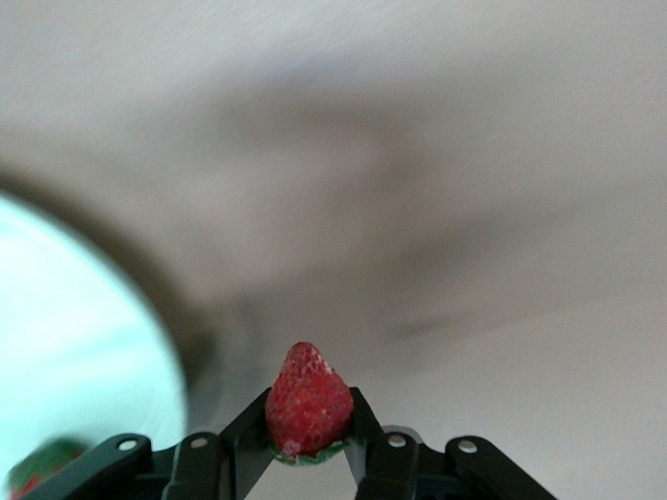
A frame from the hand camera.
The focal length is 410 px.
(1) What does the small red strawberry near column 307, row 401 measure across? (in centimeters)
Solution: Approximately 2.7 centimeters.
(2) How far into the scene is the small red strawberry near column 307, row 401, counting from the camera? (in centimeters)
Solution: Approximately 12.1 centimeters.
